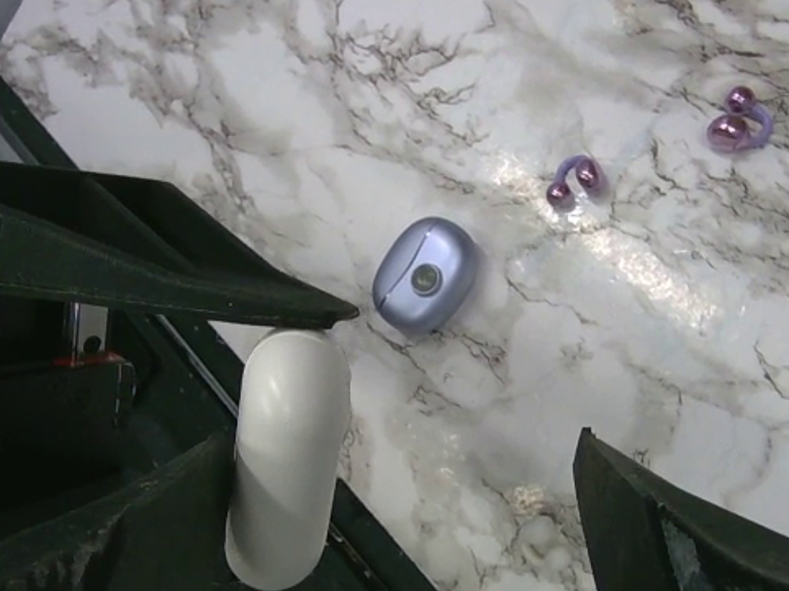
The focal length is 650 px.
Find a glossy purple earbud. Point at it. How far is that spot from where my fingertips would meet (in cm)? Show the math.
Where the fingertips would meet: at (402, 453), depth ≈ 14.9 cm
Glossy purple earbud: at (730, 135), depth ≈ 29.0 cm
Ahead = object depth − fingertip depth = 29.0 − 14.9 = 14.1 cm
Right of the fingertips ≈ 14.4 cm
Down from the fingertips ≈ -12.6 cm
Total distance = √(ahead² + right² + down²) = √(14.1² + 14.4² + (-12.6)²) = 23.8 cm
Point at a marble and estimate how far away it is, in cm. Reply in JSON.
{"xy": [735, 315], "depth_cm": 29.4}
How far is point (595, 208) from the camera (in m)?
0.326
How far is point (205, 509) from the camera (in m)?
0.128
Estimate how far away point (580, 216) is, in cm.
32.8
